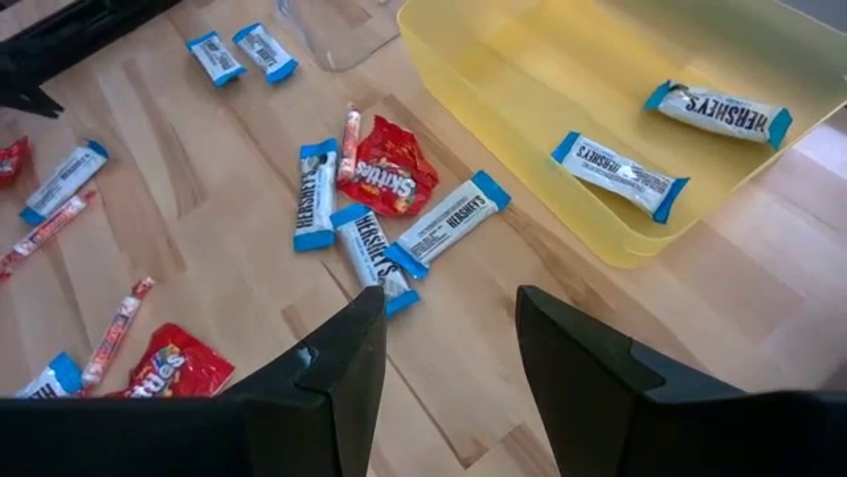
**Question:** Going by the photo, to move the smooth translucent yellow plastic tray at <543, 68> to where the red packet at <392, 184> is, would you go right or left?
**Answer:** left

**Question:** To get the red packet to the smooth translucent yellow plastic tray at <543, 68>, which way does it have to go in the frame: down or up?
**Answer:** up

**Question:** Does a forward translation of 340 mm carry the gripper's fingertips past the point level with the red packet? Reply YES or NO.
**Answer:** YES

**Question:** Determine whether a 150 mm forward translation of the gripper leaves the fingertips short of the point level with the smooth translucent yellow plastic tray at <543, 68>. Reply YES or NO.
**Answer:** YES

